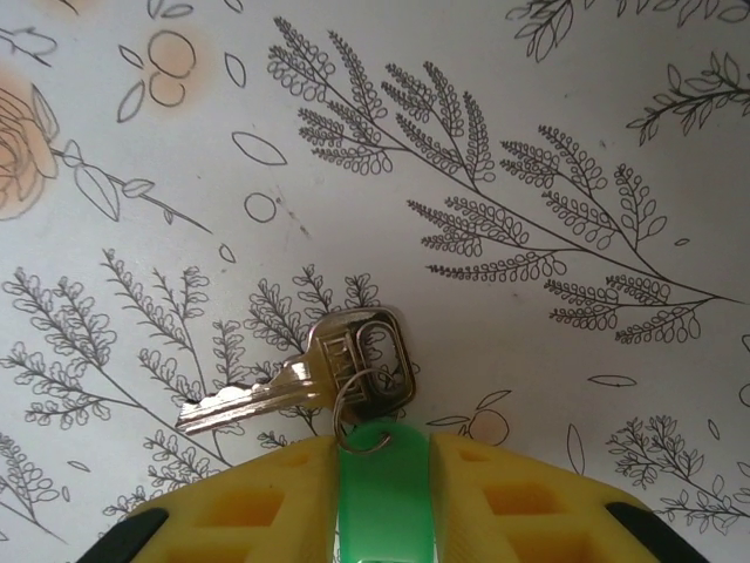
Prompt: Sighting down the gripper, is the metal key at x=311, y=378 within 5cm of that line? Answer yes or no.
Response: yes

